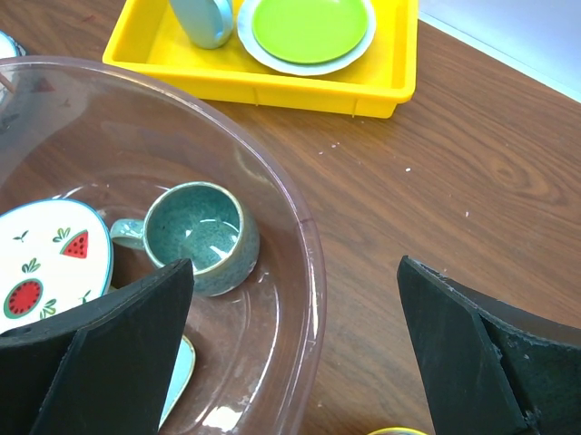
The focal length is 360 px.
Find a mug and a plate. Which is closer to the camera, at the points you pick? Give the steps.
Mug: at (196, 222), depth: about 39.8 cm
Plate: at (297, 31), depth: about 46.4 cm
Compare the depths: 39.8 < 46.4
Closer: mug
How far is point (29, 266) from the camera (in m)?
0.36
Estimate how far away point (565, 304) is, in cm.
37.6
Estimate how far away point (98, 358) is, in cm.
8.0
